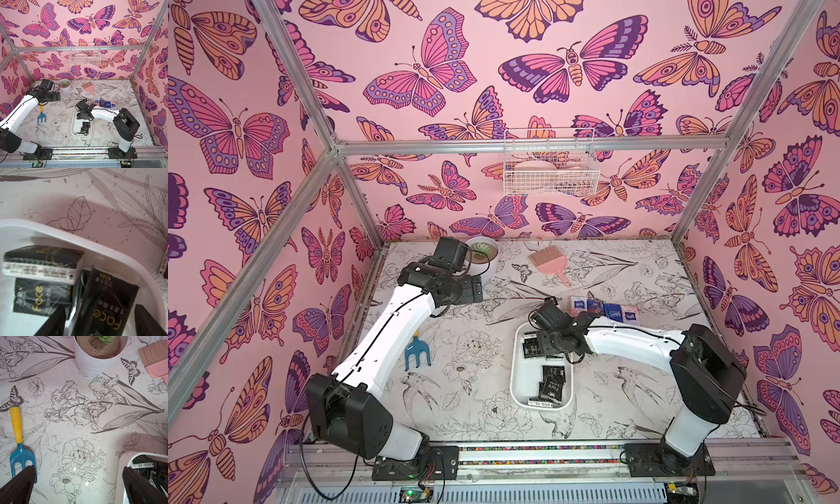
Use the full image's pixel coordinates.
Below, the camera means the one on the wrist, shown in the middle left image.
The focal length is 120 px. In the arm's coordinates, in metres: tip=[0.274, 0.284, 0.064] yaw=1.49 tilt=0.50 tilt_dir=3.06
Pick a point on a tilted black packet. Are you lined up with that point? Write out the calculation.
Tilted black packet: at (109, 287)
Where the gripper would land: (101, 310)
Error right in the image ~ 0.007 m
Error up in the image ~ 0.018 m
Image right, in the arm's axes = (cos(yaw), sin(yaw)) = (cos(1.49), sin(1.49)) = (0.081, 0.997)
Image up, in the arm's axes = (-sin(yaw), cos(yaw)) = (-0.997, 0.081)
Move = error right * image right + error up * image up = 0.007 * (0.081, 0.997) + 0.018 * (-0.997, 0.081) = (-0.017, 0.008) m
New position = tip + move = (0.274, 0.284) + (-0.017, 0.008) = (0.257, 0.292) m
Length of the move = sqrt((-0.017)**2 + 0.008**2) = 0.019 m
Lined up (within 0.02 m)? 0.019 < 0.02, so yes
